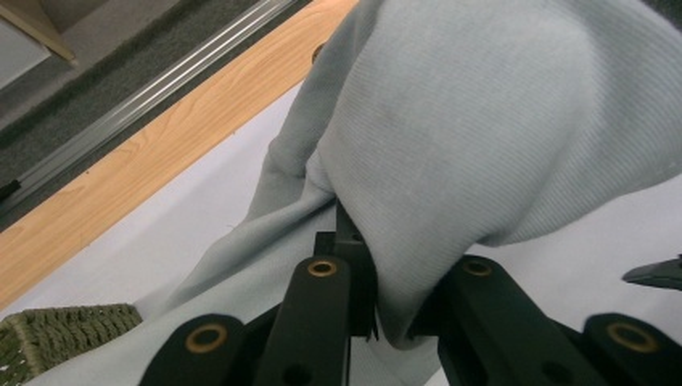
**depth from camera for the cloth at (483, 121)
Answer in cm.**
6.7

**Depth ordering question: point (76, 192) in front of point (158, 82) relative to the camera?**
yes

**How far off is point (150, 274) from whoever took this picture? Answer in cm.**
35.9

